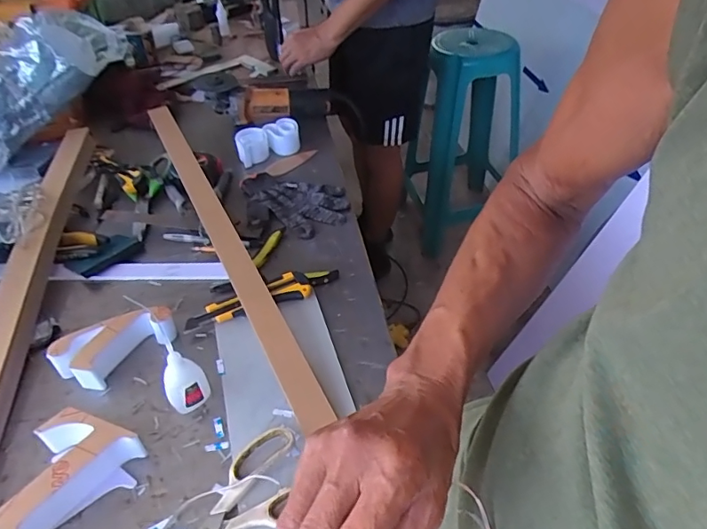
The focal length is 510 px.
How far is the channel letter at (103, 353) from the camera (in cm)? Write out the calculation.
Opposite edges: (58, 373), (175, 328)
Physical size ≈ 15.4 cm
Apparent size = √((175 - 58)² + (373 - 328)²) = 125 px
Distance from the camera = focal length · physical size / apparent size = 510 · 15.4 / 125 = 62.8 cm
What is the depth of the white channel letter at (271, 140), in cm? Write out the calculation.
Opposite edges: (236, 151), (299, 131)
Physical size ≈ 12.8 cm
Apparent size = √((299 - 236)² + (151 - 131)²) = 66 px
Distance from the camera = focal length · physical size / apparent size = 510 · 12.8 / 66 = 98.9 cm
